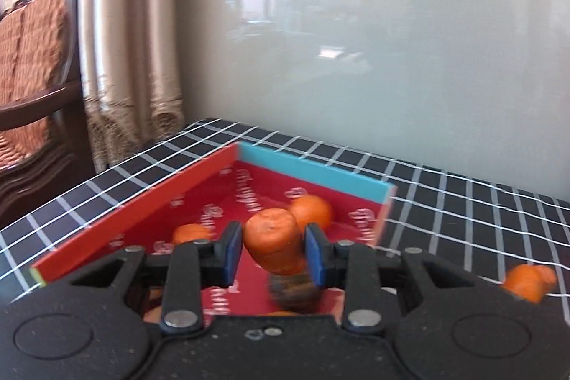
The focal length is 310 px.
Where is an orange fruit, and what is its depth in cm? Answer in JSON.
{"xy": [272, 238], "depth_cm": 12.2}
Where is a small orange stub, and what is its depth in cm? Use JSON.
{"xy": [528, 281], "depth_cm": 15.8}
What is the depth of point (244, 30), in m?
0.511
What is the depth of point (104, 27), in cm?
46.1
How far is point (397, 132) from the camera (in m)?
0.442
